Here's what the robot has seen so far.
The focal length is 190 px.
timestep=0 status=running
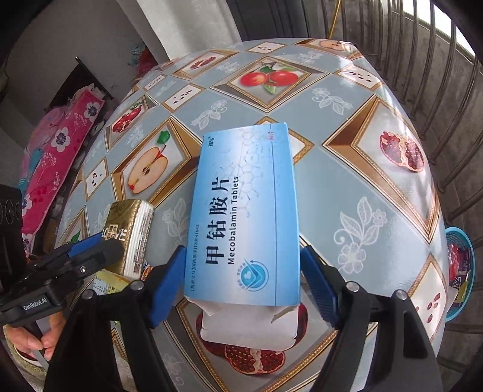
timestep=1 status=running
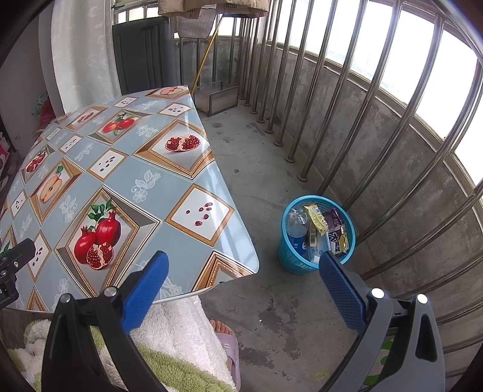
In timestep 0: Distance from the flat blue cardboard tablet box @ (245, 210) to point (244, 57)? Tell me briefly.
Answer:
Roughly 33.3 centimetres in a straight line.
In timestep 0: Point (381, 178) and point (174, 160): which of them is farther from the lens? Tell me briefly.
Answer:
Probably point (174, 160).
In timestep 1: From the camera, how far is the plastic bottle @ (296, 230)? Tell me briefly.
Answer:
Looks like 49.8 centimetres.
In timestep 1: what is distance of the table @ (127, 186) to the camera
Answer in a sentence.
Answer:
It's roughly 23.3 centimetres from the lens.
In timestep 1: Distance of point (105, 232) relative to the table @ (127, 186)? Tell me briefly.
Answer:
Around 7.6 centimetres, point to point.
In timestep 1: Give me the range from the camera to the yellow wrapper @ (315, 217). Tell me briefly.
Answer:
Somewhere near 50.7 centimetres.
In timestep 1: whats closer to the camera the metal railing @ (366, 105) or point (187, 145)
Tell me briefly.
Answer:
Should be point (187, 145).
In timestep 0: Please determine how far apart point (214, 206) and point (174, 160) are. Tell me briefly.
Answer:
Around 11.6 centimetres.
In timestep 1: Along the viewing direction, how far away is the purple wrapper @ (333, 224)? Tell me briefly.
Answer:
Somewhere near 55.2 centimetres.
